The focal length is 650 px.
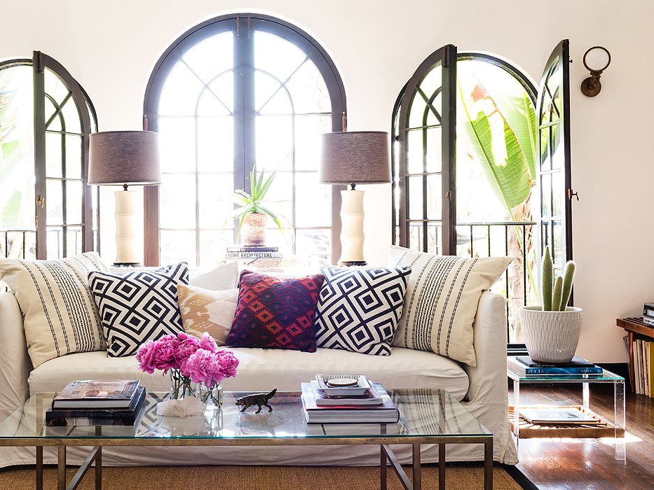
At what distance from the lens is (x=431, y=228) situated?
14.6ft

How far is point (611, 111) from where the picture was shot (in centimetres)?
424

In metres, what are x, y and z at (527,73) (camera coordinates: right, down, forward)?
(1.33, -1.15, 4.34)

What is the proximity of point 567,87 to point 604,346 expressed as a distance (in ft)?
5.68

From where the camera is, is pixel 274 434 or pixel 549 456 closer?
pixel 274 434

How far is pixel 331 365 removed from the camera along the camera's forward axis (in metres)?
2.78

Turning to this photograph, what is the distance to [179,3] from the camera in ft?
14.4

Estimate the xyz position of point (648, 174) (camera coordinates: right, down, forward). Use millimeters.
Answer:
(2079, -456, 4246)

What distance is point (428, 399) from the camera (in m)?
2.21

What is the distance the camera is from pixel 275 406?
6.91 feet

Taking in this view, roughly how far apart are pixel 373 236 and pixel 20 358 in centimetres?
244

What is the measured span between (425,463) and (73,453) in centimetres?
146

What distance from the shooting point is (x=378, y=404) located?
193 cm

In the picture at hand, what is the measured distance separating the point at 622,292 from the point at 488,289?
5.90ft

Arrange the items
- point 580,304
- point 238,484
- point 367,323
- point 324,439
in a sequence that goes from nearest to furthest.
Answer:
1. point 324,439
2. point 238,484
3. point 367,323
4. point 580,304

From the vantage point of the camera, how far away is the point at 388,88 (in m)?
4.43

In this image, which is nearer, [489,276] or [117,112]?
[489,276]

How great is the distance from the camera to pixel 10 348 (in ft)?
8.70

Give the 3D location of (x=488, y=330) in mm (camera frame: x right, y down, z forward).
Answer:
(680, 361, 2737)

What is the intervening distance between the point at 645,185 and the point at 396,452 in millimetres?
2669

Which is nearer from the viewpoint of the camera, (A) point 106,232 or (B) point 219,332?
(B) point 219,332

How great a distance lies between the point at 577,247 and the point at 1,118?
587cm

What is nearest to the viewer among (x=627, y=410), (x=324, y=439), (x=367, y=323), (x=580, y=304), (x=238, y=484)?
(x=324, y=439)
